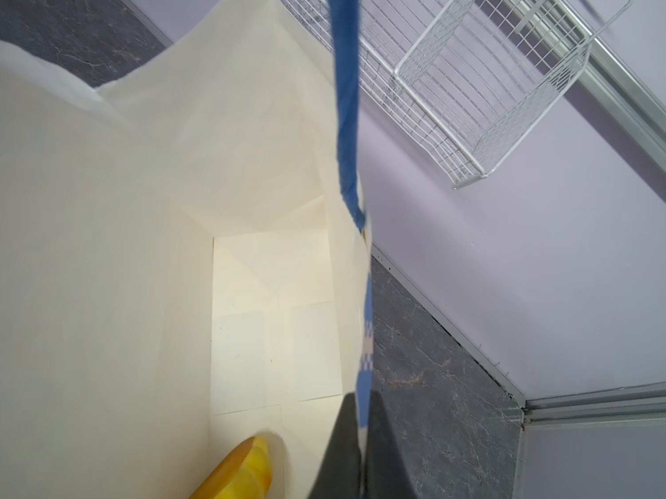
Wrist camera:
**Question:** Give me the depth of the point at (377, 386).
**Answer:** 43.7 centimeters, roughly.

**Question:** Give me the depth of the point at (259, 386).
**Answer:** 29.0 centimeters, roughly.

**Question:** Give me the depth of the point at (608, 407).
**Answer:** 45.2 centimeters, roughly.

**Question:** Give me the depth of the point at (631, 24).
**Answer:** 24.1 centimeters, roughly.

